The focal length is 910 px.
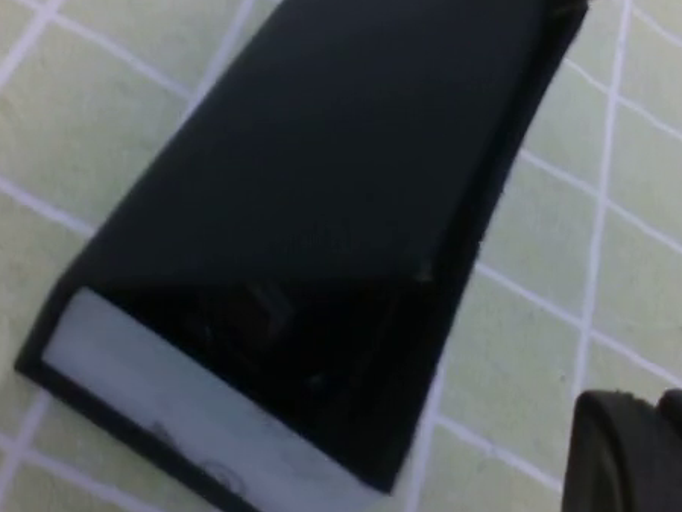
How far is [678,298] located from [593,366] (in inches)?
1.94

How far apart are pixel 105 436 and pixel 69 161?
61 mm

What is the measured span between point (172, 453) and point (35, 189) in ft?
0.205

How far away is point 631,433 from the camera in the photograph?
0.100 metres

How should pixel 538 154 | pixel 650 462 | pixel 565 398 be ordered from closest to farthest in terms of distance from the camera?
pixel 650 462, pixel 565 398, pixel 538 154

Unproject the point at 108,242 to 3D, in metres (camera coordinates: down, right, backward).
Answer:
(-0.002, -0.037, -0.144)

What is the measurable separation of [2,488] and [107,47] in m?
0.105

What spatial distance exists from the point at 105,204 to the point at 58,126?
21 mm

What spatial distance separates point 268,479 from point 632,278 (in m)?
0.153

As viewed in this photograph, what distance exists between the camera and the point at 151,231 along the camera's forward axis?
0.142 m

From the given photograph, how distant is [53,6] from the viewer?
0.212m

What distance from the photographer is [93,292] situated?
0.143 meters

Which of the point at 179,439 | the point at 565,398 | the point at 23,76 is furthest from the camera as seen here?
the point at 565,398

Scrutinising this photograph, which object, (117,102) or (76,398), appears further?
(117,102)

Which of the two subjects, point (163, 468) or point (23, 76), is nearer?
point (163, 468)

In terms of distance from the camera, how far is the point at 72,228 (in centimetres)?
18.8

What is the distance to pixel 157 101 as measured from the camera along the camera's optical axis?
0.214 metres

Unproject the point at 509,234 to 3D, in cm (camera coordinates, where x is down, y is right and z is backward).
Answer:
(-0.6, 4.7, -26.0)

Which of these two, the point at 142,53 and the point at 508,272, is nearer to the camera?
the point at 142,53

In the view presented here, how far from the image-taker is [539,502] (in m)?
0.215

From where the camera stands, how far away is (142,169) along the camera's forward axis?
20.3 cm

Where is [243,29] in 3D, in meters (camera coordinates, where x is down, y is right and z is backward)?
(-0.059, -0.025, -0.237)

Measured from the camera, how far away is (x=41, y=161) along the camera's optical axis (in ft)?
0.629
